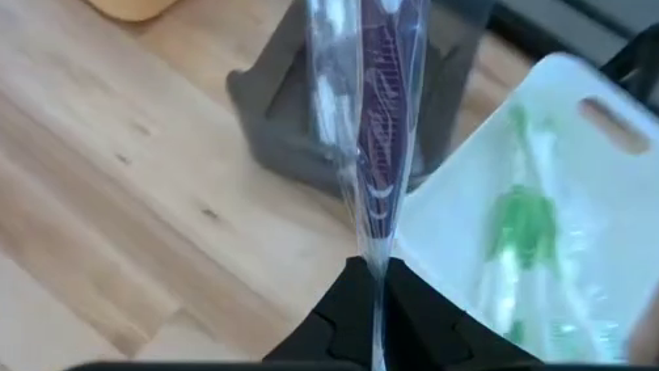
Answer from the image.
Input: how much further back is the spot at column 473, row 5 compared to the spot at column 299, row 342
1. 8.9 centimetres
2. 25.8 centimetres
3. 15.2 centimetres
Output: 2.
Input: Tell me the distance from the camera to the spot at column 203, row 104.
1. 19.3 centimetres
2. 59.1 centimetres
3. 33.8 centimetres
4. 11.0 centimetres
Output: 3.
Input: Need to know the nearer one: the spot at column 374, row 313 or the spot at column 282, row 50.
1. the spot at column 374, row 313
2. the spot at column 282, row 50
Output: 1.
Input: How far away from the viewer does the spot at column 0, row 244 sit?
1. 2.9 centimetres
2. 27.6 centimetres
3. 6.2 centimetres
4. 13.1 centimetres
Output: 2.
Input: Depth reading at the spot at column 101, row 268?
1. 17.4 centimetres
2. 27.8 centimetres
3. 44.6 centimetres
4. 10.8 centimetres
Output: 2.
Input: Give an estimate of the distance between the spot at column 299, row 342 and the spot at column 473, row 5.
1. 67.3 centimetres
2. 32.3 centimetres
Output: 2.
